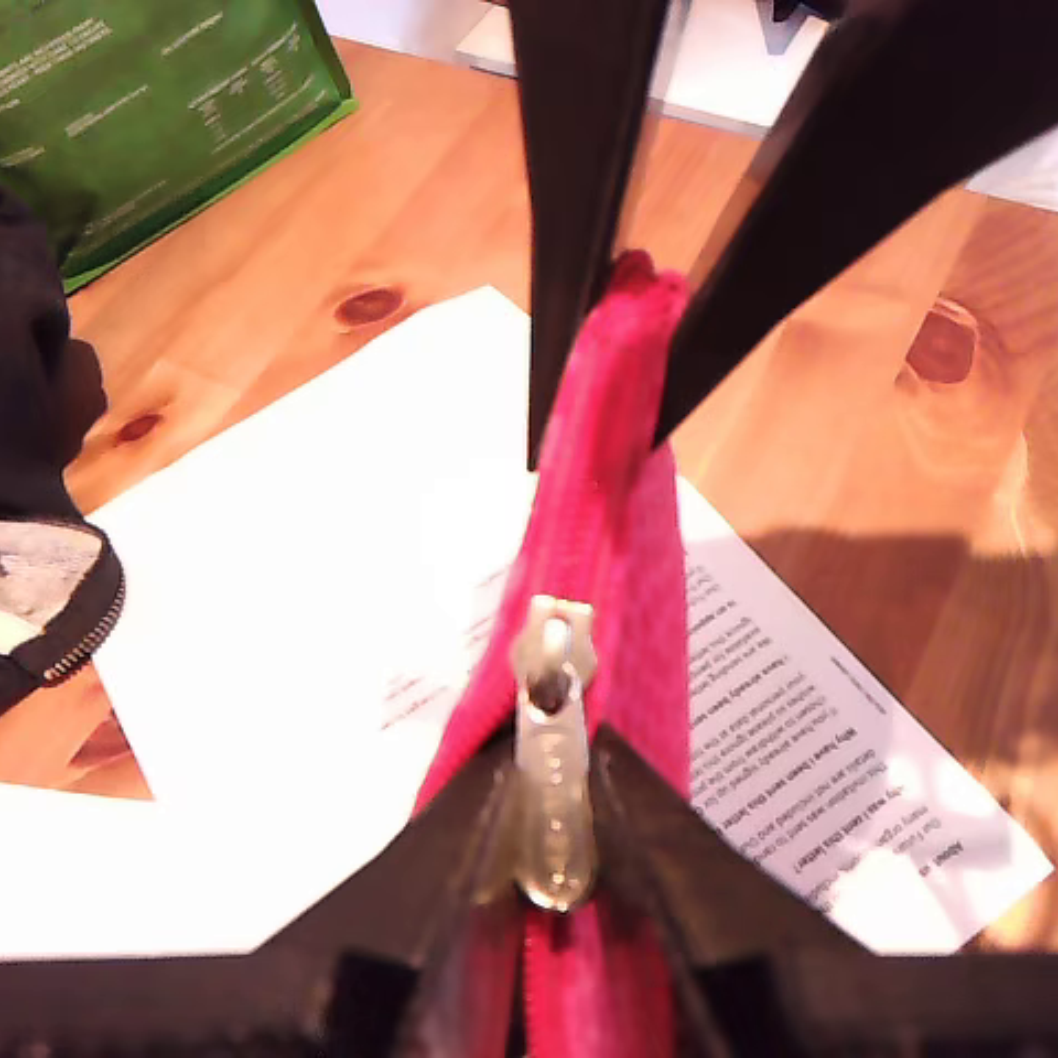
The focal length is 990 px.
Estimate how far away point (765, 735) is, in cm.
31.0
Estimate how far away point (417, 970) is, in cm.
7.5
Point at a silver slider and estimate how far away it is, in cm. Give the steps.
Position in the image: (556, 662)
Opposite edges: (554, 598), (554, 909)
Span in pixels = 909 - 598 = 311 px
Real span ≈ 3.5 cm
Depth = focal length · real span / span in pixels = 990 · 3.5 / 311 = 11.1 cm
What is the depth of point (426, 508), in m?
0.371
